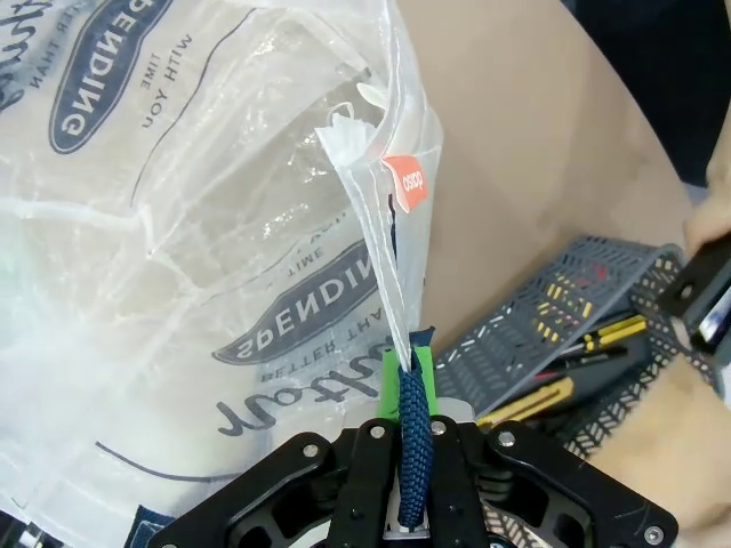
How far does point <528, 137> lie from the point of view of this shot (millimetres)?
365mm
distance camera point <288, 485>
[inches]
3.5in
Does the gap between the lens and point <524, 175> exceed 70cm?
no
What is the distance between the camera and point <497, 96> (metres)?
0.351m
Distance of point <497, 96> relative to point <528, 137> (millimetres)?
51mm
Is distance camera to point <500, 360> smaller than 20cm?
no
